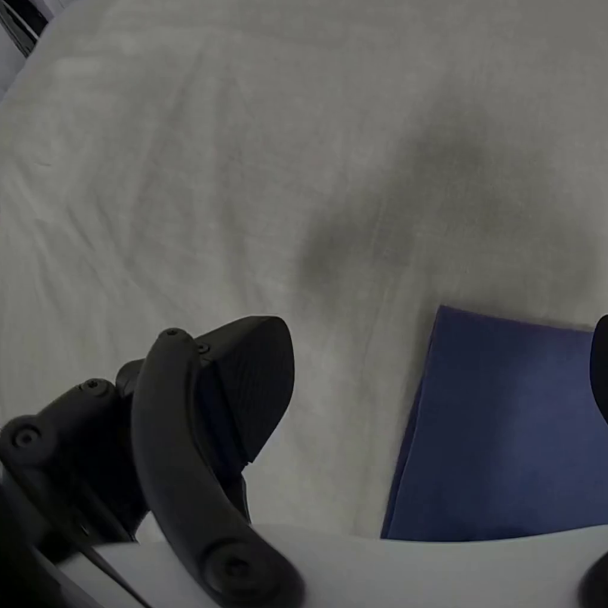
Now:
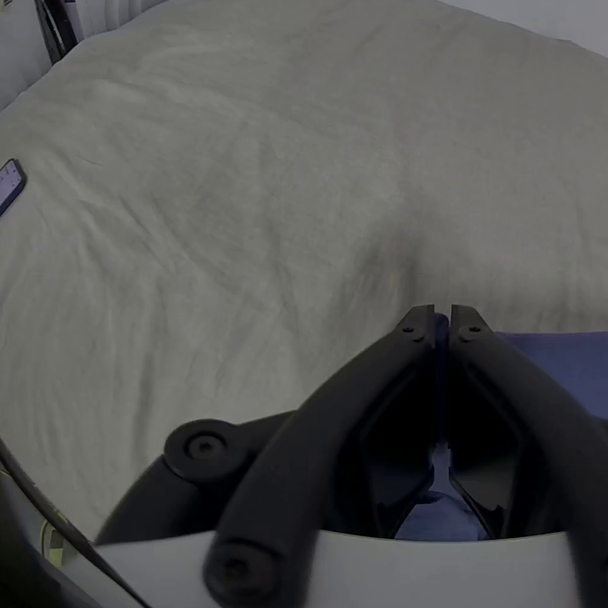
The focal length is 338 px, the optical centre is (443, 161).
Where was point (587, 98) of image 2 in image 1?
out of view
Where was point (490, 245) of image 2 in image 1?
[604, 199]
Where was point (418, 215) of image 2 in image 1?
[479, 159]
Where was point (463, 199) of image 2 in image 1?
[551, 119]
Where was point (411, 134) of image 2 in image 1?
[450, 22]
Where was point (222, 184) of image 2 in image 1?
[169, 155]
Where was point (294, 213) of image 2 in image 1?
[266, 185]
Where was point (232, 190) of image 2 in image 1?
[181, 163]
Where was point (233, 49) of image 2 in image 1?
out of view
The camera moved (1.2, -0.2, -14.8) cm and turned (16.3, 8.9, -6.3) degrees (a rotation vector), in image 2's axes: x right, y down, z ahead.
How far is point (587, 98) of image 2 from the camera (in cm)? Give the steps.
Same point in image 1: out of view, so can't triangulate
Estimated depth ≈ 61.3 cm
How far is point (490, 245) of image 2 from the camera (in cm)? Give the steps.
Same point in image 1: (604, 199)
Lens distortion: too large to triangulate
Estimated depth ≈ 32.0 cm
